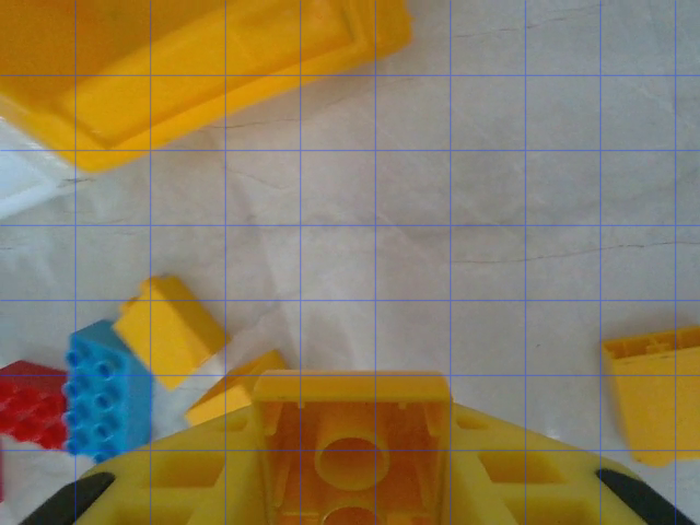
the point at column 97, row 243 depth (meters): 0.196
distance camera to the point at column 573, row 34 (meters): 0.131
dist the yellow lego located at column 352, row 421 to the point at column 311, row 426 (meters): 0.009
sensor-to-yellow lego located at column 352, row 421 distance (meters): 0.076
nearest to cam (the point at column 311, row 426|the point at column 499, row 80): point at column 311, row 426
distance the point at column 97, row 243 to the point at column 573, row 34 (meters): 0.204
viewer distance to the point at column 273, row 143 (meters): 0.163
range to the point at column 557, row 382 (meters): 0.158
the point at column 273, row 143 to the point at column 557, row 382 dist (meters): 0.138
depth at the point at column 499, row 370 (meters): 0.162
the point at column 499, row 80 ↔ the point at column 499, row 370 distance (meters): 0.103
